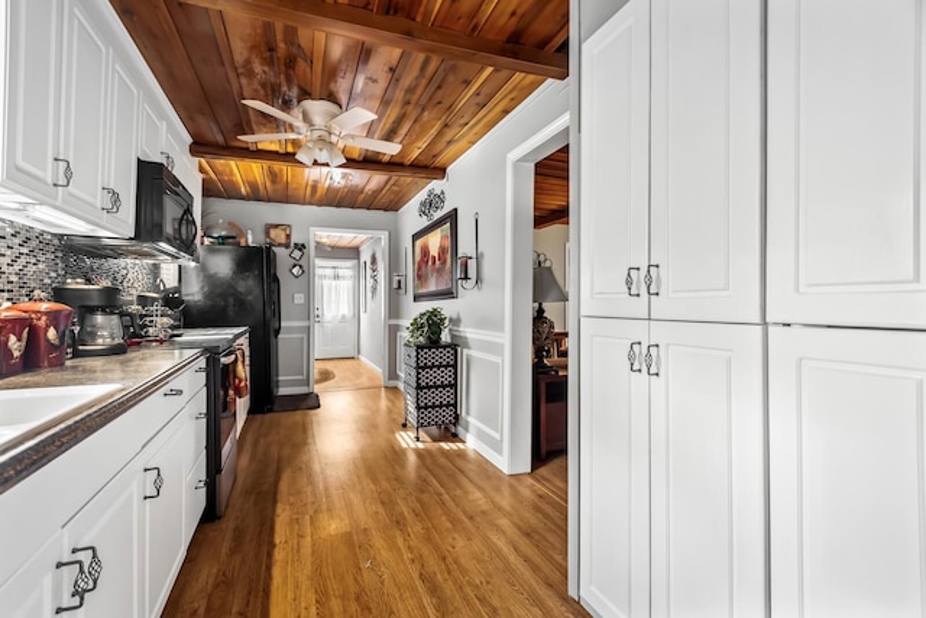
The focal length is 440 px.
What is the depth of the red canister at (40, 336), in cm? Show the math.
Edge pixels: (37, 300), (37, 368)
True size ≈ 24.4 cm
Size in the image = 368 − 300 = 68 px
Depth = focal length × true size / size in the image = 440 × 24.4 / 68 = 157.9 cm
